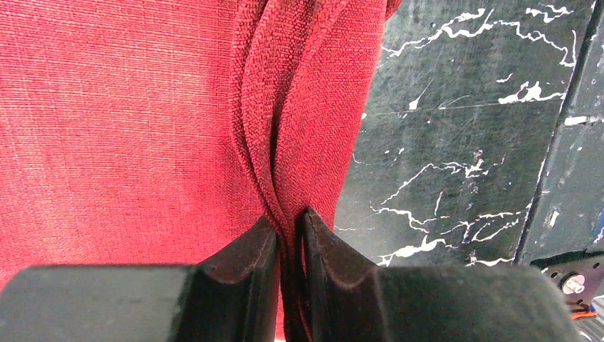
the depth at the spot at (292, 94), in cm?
Around 12.3 cm.
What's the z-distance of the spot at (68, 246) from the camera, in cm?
Around 14.7 cm.
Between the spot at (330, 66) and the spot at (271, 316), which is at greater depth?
The spot at (330, 66).
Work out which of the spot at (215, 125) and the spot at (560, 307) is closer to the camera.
The spot at (560, 307).
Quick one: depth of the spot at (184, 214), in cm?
Around 15.1 cm.
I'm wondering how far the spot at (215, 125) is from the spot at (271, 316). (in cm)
Around 8.3 cm.
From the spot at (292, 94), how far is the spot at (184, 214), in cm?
Around 7.9 cm.
